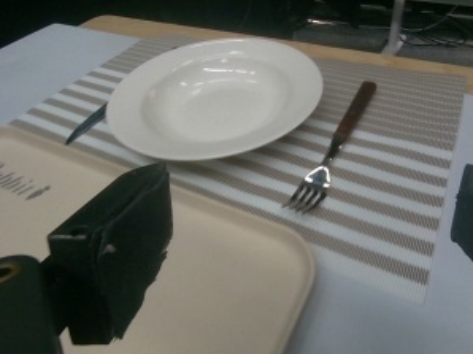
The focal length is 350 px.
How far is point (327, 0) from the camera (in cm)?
191.4
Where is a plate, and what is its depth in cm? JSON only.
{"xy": [223, 94], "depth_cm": 38.2}
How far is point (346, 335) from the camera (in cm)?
20.3
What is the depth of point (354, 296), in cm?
22.0
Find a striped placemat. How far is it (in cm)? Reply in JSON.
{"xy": [370, 229], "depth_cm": 25.5}
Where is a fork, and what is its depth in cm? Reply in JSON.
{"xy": [308, 196], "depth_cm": 28.1}
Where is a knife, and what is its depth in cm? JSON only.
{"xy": [96, 116], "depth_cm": 38.0}
